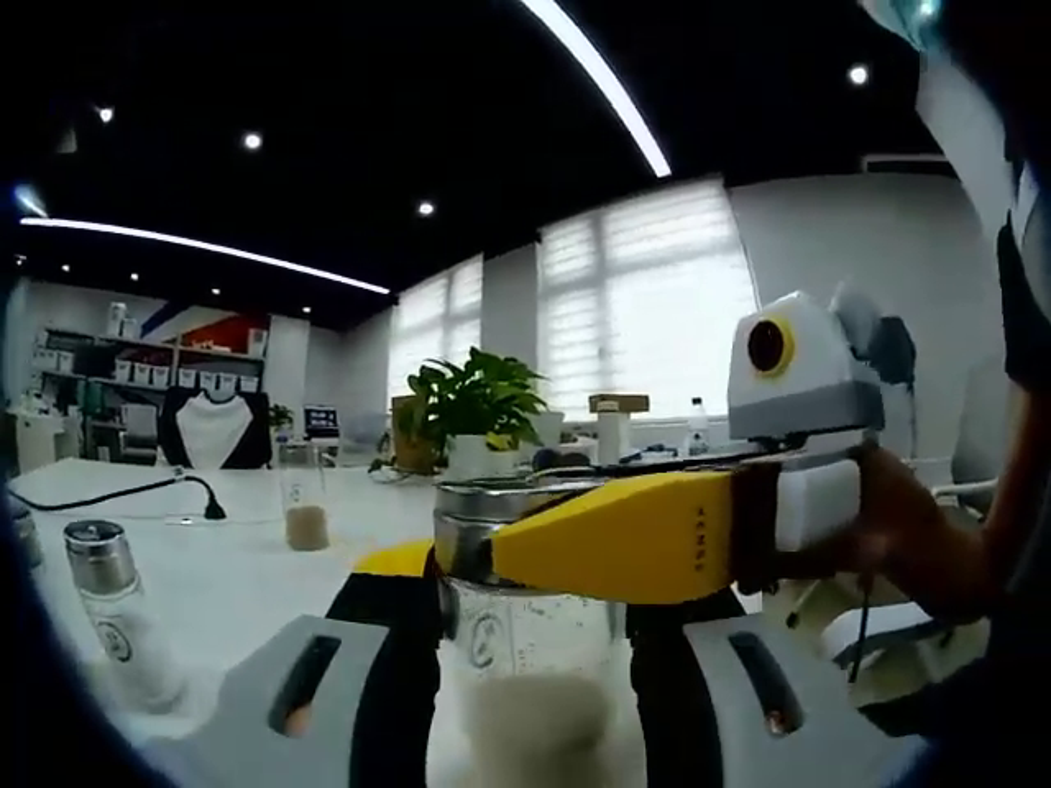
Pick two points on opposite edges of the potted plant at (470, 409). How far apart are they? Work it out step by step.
Physical size ≈ 31.4 cm
Edge pixels: (435, 446), (517, 361)
Size in the image = √((517 - 435)² + (446 - 361)²) = 118 px
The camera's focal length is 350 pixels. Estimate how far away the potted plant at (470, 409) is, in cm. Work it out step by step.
Depth = focal length · physical size / size in the image = 350 · 31.4 / 118 = 93.1 cm
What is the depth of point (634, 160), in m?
2.271
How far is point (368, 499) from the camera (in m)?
0.615
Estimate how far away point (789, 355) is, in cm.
11.9
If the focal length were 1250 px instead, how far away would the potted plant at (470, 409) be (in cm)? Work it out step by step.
Depth = focal length · physical size / size in the image = 1250 · 31.4 / 118 = 332.6 cm
